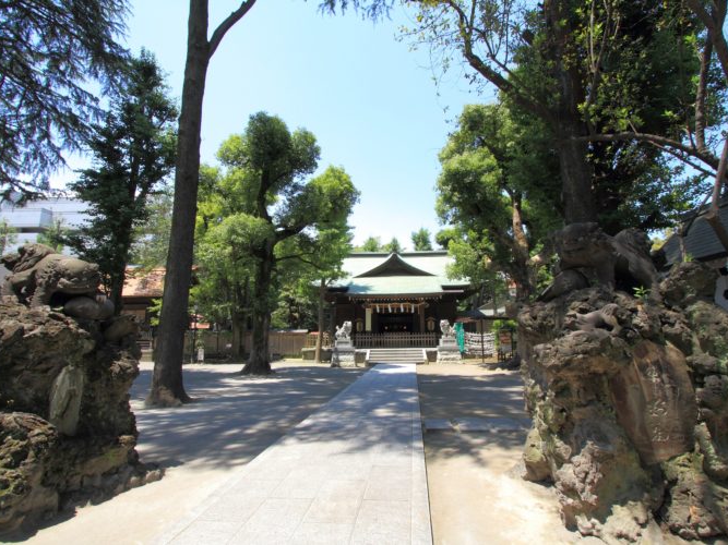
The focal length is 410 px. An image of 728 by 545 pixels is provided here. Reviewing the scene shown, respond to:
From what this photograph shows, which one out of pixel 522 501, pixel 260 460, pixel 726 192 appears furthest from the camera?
pixel 726 192

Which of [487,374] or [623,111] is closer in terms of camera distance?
[623,111]

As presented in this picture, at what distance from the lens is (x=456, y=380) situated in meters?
12.4

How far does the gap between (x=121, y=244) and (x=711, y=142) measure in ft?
46.6

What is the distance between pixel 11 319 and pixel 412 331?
76.0 ft

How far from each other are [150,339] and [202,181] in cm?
1134

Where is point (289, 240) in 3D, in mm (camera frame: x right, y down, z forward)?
(-2895, -1266, 16423)

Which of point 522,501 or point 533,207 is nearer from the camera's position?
point 522,501

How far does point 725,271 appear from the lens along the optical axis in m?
9.16

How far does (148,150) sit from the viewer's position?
1315cm

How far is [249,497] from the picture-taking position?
3.41 meters

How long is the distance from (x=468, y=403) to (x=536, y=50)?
6.74m

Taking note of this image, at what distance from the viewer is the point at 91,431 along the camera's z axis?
12.9 ft

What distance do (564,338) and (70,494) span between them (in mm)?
4218

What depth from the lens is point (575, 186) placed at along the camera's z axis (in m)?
6.94

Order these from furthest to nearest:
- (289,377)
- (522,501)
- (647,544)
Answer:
(289,377), (522,501), (647,544)

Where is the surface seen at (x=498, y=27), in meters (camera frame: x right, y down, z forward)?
(2.30, -4.19, 7.01)

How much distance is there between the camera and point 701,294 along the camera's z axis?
135 inches

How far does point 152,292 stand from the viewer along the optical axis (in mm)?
24290

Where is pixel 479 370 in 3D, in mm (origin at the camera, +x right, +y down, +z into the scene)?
(4473, 3764, 15829)

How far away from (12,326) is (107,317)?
38.0 inches

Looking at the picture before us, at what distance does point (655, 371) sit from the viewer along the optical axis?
303cm

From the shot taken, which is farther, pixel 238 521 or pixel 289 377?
pixel 289 377
